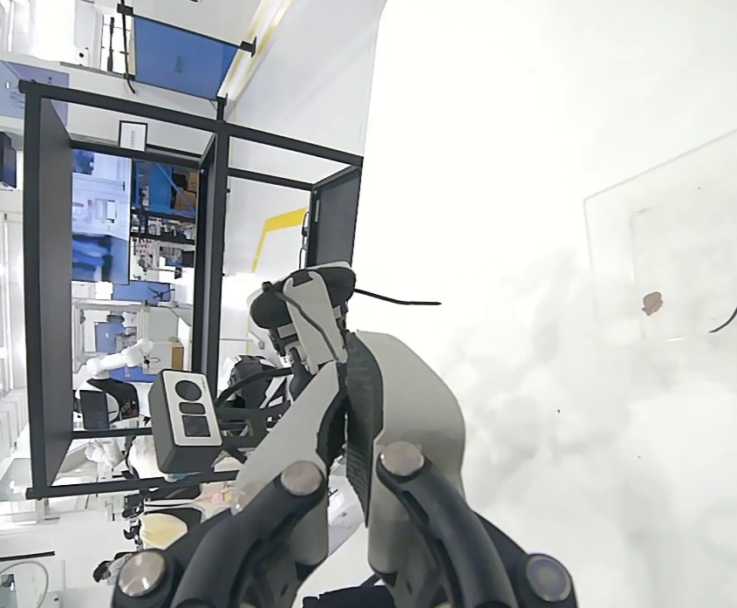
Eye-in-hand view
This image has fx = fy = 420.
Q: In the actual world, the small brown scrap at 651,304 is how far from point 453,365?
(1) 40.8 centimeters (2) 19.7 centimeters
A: (2) 19.7 centimeters
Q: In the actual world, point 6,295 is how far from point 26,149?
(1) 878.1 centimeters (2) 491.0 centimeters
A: (2) 491.0 centimeters
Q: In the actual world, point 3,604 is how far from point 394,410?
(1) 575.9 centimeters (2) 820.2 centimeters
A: (1) 575.9 centimeters
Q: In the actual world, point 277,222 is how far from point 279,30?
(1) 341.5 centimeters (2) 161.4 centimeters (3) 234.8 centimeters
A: (2) 161.4 centimeters
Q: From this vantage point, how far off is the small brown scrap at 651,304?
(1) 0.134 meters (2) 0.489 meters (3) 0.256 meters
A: (3) 0.256 meters
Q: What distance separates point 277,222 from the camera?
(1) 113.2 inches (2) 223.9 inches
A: (1) 113.2 inches
